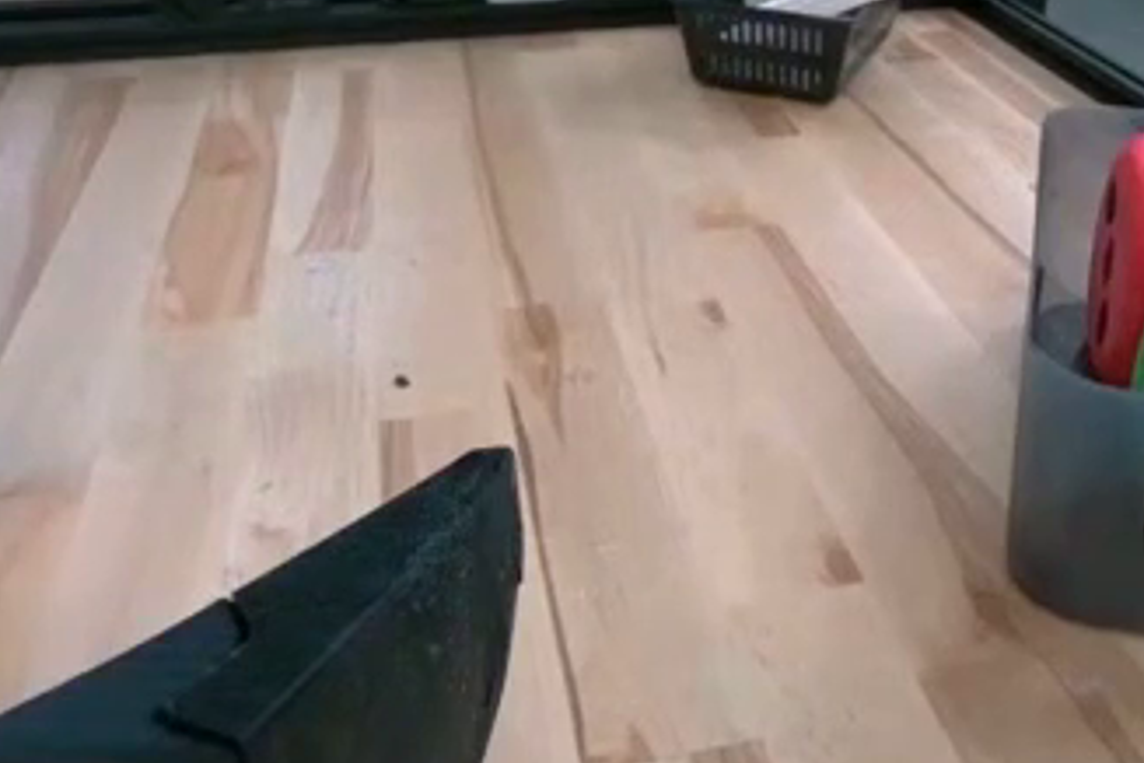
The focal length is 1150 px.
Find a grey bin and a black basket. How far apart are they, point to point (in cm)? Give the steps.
Grey bin: pixel (1089, 425), depth ≈ 28.1 cm
Black basket: pixel (771, 54), depth ≈ 64.3 cm
Difference across the image ≈ 18.5 cm
Depth difference = 64.3 − 28.1 = 36.2 cm
Total distance = √(difference across the image² + depth difference²) = √(18.5² + 36.2²) = 40.7 cm
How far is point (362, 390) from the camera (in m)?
0.40
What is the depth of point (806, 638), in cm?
30.9
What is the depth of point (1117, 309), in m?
0.37
